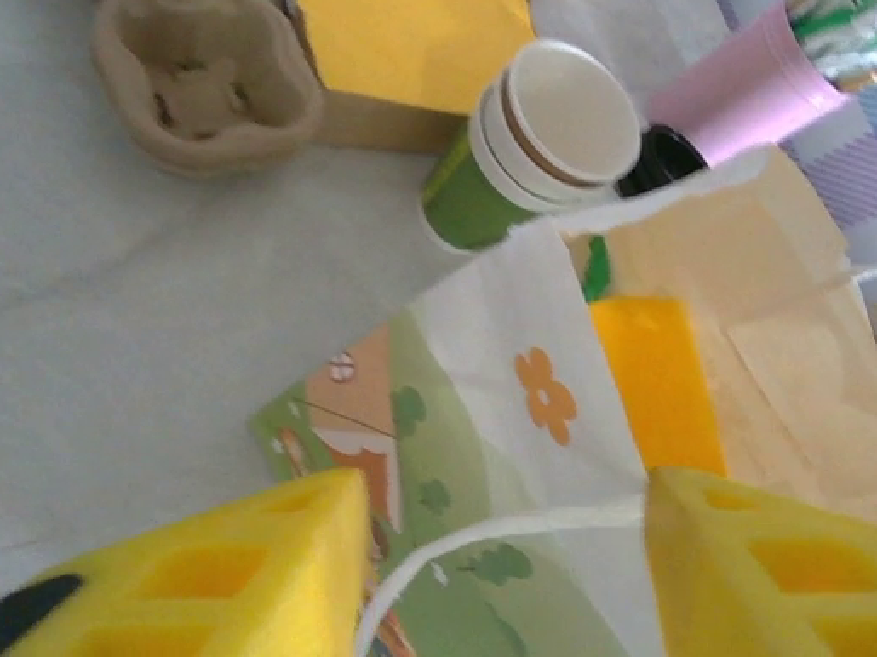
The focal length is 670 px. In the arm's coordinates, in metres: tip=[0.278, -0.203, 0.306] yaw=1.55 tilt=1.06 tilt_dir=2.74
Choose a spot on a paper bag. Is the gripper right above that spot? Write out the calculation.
Paper bag: at (506, 402)
Where the gripper would land: (154, 575)
Offset right in the picture ≈ 0.045 m
Offset up in the picture ≈ 0.036 m
Picture right, in the arm's axes = (cos(yaw), sin(yaw)) = (cos(1.55), sin(1.55)) = (0.021, 1.000)
Picture up, in the arm's axes = (-sin(yaw), cos(yaw)) = (-1.000, 0.021)
Move = offset right · picture right + offset up · picture up = 0.045 · (0.021, 1.000) + 0.036 · (-1.000, 0.021) = (-0.035, 0.046) m
New position = tip + move = (0.278, -0.203) + (-0.035, 0.046) = (0.243, -0.157) m
Distance to move = √((-0.035)² + 0.046²) = 0.058 m
Lined up (within 0.02 m)? 0.058 ≥ 0.02, so no
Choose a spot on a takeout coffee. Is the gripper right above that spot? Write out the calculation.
Takeout coffee: at (549, 143)
Where the gripper would land: (154, 575)
Offset right in the picture ≈ 0.121 m
Offset up in the picture ≈ 0.198 m
Picture right, in the arm's axes = (cos(yaw), sin(yaw)) = (cos(1.55), sin(1.55)) = (0.021, 1.000)
Picture up, in the arm's axes = (-sin(yaw), cos(yaw)) = (-1.000, 0.021)
Move = offset right · picture right + offset up · picture up = 0.121 · (0.021, 1.000) + 0.198 · (-1.000, 0.021) = (-0.195, 0.125) m
New position = tip + move = (0.278, -0.203) + (-0.195, 0.125) = (0.083, -0.078) m
Distance to move = √((-0.195)² + 0.125²) = 0.232 m
Lined up (within 0.02 m)? 0.232 ≥ 0.02, so no
